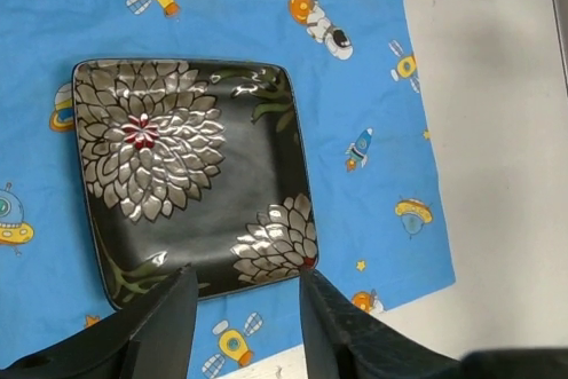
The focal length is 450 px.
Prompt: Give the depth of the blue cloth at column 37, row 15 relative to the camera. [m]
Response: 0.333 m

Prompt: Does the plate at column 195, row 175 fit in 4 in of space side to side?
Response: No

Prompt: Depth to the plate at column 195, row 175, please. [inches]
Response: 14.8 in

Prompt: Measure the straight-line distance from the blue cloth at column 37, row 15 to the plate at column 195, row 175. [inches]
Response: 6.6 in

